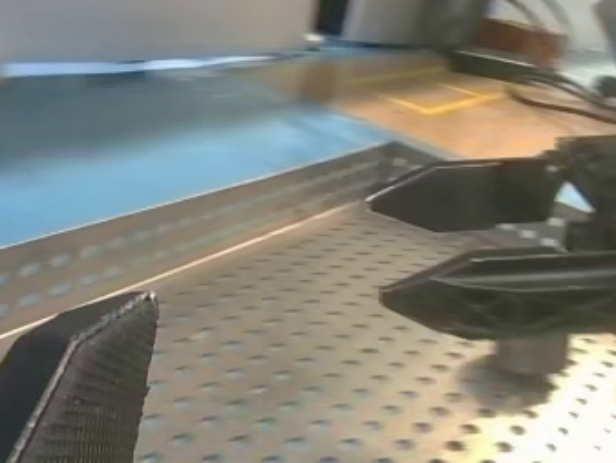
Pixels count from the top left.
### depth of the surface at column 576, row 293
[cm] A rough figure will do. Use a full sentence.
The range from the camera to the surface at column 576, row 293 is 24 cm.

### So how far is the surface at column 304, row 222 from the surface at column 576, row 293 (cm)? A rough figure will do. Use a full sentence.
The distance separating the surface at column 304, row 222 and the surface at column 576, row 293 is roughly 23 cm.

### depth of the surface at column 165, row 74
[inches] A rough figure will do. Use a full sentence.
The surface at column 165, row 74 appears at a camera distance of 29 in.

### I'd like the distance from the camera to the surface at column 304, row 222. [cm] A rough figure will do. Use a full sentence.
In this image, the depth of the surface at column 304, row 222 is roughly 45 cm.

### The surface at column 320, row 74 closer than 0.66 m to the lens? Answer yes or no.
No

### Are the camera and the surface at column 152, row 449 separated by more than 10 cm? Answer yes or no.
Yes

